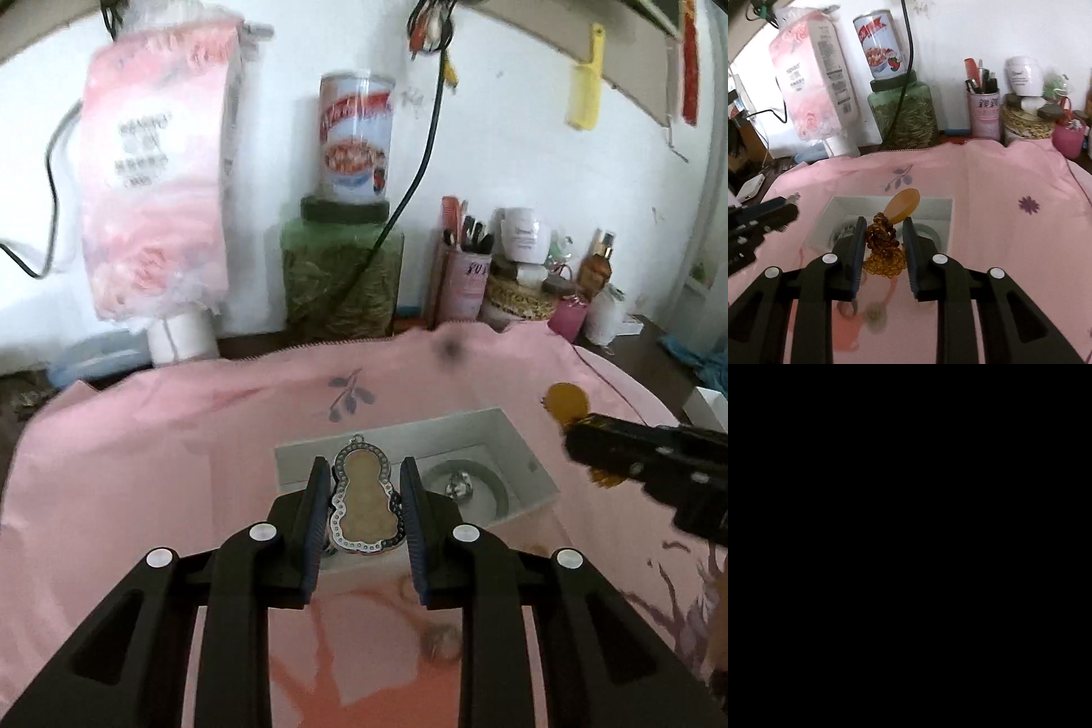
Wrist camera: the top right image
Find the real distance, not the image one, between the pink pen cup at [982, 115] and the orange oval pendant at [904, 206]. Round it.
26 cm
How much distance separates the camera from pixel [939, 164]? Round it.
35 cm
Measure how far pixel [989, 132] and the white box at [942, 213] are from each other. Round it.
18 cm
